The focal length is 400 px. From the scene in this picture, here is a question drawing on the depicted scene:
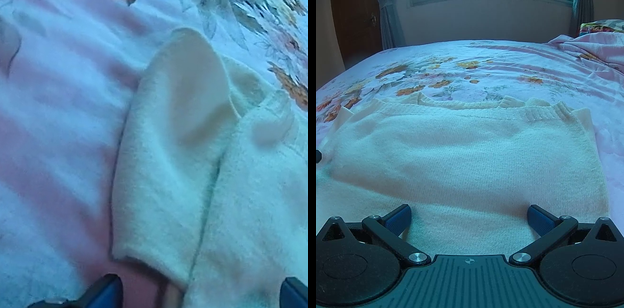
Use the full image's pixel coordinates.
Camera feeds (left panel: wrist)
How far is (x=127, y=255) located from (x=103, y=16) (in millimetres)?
152

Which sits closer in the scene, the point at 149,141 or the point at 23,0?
the point at 149,141

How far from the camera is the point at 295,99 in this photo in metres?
0.318

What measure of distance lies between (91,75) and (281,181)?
4.74 inches

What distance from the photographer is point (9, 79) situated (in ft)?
0.565

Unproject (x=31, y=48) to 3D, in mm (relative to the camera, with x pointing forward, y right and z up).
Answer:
(189, -62, 54)

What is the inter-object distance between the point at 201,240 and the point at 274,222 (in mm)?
50

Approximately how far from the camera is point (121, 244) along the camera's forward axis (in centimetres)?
14.9

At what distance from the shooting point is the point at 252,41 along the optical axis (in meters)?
0.327

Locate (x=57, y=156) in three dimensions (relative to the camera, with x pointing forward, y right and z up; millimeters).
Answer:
(164, -41, -1)

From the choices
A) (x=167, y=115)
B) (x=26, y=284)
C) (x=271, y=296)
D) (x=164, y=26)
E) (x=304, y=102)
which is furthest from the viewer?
(x=304, y=102)

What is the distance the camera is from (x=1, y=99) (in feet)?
0.538

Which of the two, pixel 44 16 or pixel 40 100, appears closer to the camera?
pixel 40 100

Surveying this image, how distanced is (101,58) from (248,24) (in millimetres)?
190

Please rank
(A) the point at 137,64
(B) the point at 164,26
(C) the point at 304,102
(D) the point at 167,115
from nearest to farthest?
(D) the point at 167,115 < (A) the point at 137,64 < (B) the point at 164,26 < (C) the point at 304,102

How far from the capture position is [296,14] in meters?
0.478

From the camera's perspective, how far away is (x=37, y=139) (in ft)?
0.538

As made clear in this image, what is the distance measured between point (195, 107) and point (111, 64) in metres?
0.052

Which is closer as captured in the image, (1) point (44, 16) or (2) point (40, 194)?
(2) point (40, 194)

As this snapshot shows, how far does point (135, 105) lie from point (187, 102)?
0.095ft

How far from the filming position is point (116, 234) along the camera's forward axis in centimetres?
15.3

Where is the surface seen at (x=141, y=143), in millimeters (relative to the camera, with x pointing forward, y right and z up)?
(177, -6, 5)

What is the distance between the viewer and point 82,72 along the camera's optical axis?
199 millimetres
